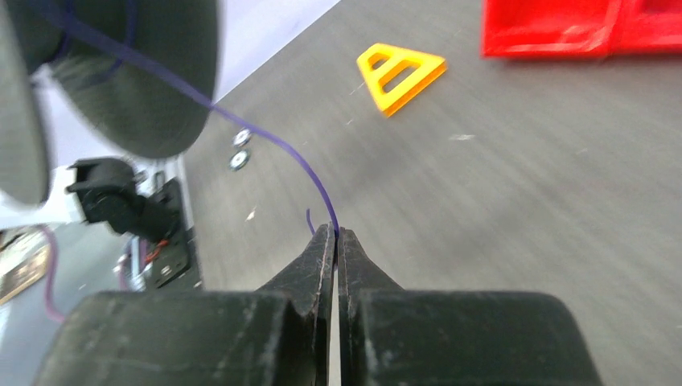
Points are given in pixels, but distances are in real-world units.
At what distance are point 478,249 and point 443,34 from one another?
0.32m

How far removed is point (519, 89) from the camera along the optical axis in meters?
0.38

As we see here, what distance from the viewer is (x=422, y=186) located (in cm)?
37.8

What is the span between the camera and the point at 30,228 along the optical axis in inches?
32.10

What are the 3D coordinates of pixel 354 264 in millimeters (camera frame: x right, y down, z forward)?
(3, 20, 99)

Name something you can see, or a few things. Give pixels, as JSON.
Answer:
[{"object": "spool", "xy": [145, 88]}, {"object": "cable", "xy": [266, 134]}]

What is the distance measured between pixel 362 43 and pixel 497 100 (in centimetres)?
26.0

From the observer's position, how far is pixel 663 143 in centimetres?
28.8

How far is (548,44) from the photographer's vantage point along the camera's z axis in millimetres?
347

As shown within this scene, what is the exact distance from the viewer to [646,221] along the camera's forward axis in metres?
0.27

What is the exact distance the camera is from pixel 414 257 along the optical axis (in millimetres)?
344

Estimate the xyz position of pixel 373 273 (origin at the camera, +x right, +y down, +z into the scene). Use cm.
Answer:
(0.8, 2.1, 9.2)

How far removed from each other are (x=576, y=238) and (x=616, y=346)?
0.272 feet

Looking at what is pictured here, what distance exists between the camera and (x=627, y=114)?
1.025 ft

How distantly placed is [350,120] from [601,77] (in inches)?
11.17

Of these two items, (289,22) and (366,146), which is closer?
(366,146)

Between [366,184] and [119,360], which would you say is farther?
[366,184]
